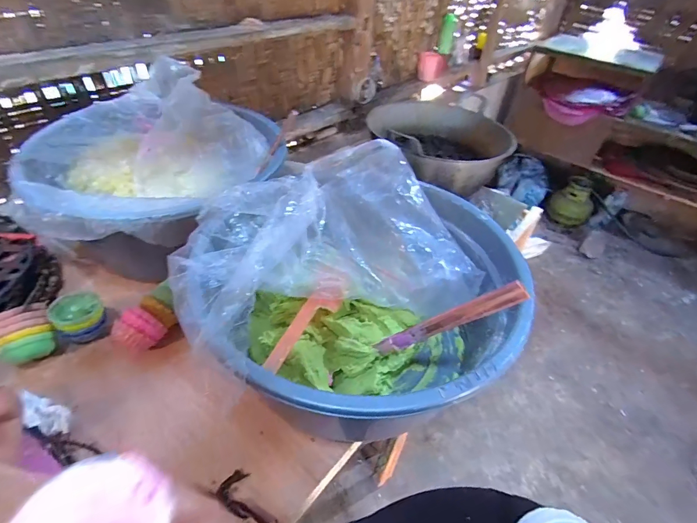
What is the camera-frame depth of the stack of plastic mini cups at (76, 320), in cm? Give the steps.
Edges: (47, 317), (107, 317)
Physical size across the line of sight ≈ 8.8 cm
Size in the image = 107 − 47 = 60 px
Focal length ≈ 370 px
Depth = focal length × physical size ÷ size in the image = 370 × 8.8 ÷ 60 = 54.3 cm
